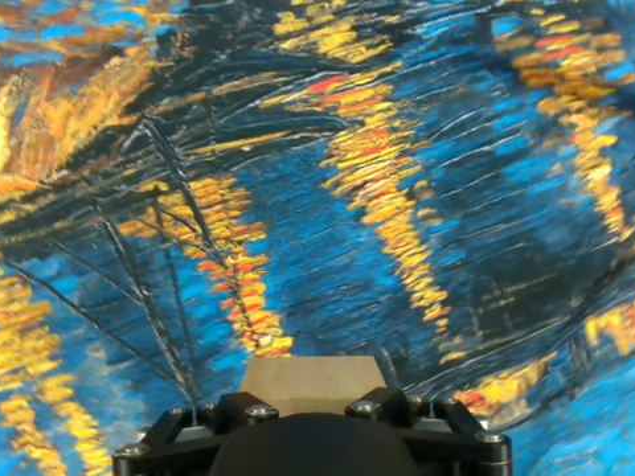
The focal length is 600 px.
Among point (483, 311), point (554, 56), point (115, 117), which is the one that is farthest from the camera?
point (483, 311)

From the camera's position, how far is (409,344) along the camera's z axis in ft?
1.352

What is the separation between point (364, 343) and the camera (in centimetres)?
40.7

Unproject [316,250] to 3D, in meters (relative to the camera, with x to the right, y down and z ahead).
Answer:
(0.000, 0.008, 0.391)

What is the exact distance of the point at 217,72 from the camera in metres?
0.364

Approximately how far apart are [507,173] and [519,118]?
0.037 meters

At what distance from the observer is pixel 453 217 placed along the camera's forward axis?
402 mm

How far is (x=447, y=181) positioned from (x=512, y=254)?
7.0cm

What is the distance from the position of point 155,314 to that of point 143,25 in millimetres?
175

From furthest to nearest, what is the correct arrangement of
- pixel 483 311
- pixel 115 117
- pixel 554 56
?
pixel 483 311 → pixel 554 56 → pixel 115 117

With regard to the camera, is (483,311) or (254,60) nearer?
(254,60)

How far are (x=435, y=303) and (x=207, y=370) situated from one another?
0.528ft

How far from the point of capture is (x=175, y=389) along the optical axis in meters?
0.391

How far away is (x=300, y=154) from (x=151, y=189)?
9.6 centimetres

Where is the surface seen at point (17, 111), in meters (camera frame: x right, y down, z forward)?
(-0.175, -0.074, 0.352)

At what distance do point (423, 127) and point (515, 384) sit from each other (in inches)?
7.57

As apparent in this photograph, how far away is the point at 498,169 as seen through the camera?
1.316 ft

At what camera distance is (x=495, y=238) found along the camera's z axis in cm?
40.9

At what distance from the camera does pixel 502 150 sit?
399mm

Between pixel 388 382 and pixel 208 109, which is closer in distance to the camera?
pixel 208 109

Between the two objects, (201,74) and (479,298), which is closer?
(201,74)

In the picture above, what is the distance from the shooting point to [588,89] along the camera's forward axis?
1.307 ft

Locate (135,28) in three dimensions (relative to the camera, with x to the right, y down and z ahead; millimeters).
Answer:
(-107, -123, 353)
